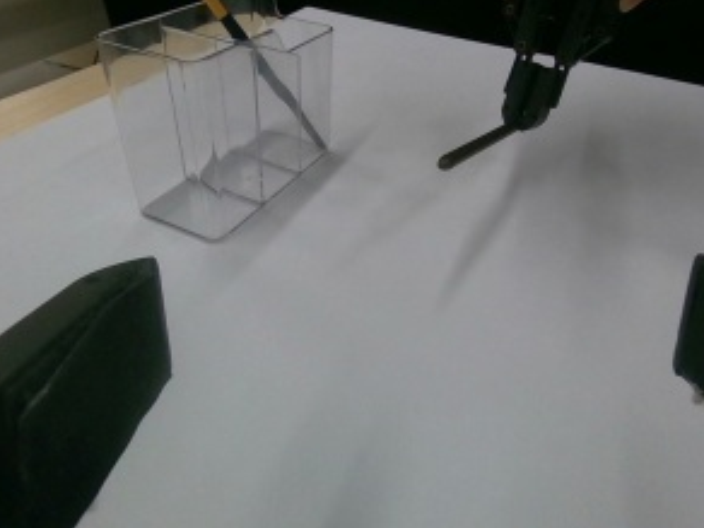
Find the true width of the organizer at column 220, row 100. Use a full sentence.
From the image, the width of the organizer at column 220, row 100 is estimated at 5.1 in.

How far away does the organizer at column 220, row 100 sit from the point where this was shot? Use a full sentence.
The organizer at column 220, row 100 appears at a camera distance of 9.6 in.

